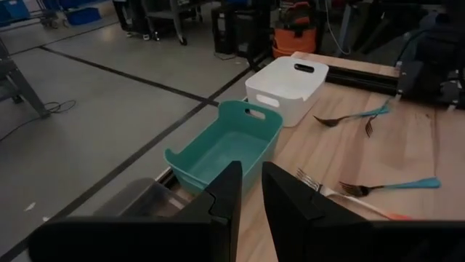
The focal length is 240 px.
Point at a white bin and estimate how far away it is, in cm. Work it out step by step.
Position in the image: (283, 87)
Endpoints: (264, 67), (314, 101)
Span in the image = √((314 − 264)² + (101 − 67)²) = 60 px
Physical span ≈ 15.2 cm
Distance from the camera = focal length × physical span / span in the image = 240 × 15.2 / 60 = 60.8 cm
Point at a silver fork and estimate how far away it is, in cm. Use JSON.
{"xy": [389, 215], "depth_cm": 35.4}
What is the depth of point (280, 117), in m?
0.435
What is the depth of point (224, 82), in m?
2.525
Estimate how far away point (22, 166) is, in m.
1.714
